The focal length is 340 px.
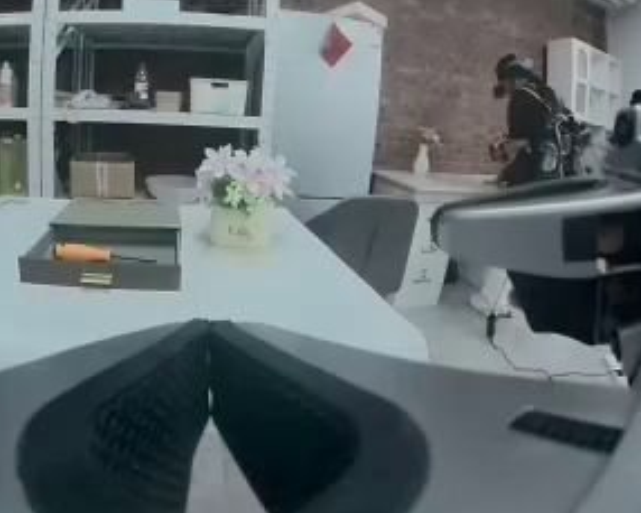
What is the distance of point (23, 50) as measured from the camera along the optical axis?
1170mm

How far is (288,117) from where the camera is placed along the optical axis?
4.622 ft

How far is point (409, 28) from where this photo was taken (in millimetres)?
2077

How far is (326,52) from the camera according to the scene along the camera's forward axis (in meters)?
1.354

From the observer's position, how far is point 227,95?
48.09 inches

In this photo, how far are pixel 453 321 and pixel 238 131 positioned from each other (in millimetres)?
1653

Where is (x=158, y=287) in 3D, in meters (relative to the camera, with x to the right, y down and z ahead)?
(-0.217, 0.052, 0.438)

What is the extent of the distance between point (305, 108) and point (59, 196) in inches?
48.49

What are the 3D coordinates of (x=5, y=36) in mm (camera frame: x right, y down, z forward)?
(-1548, -1067, 957)

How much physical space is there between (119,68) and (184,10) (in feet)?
1.747

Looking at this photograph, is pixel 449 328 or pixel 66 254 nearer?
pixel 66 254

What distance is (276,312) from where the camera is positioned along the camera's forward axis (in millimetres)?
452

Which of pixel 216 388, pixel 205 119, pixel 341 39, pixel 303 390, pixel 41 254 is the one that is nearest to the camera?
pixel 303 390

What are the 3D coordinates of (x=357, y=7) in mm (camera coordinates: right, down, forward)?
(241, -1080, 1306)

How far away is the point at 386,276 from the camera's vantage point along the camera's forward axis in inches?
55.86

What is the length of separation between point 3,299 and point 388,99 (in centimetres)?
236.3

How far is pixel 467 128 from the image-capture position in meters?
2.532

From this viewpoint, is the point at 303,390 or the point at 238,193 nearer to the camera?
the point at 303,390

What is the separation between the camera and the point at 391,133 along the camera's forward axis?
2.297 m

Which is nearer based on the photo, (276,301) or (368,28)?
(276,301)

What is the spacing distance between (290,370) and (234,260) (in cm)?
51.5

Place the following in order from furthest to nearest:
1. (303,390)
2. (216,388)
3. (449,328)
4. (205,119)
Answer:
(449,328) → (205,119) → (216,388) → (303,390)

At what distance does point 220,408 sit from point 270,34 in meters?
1.418
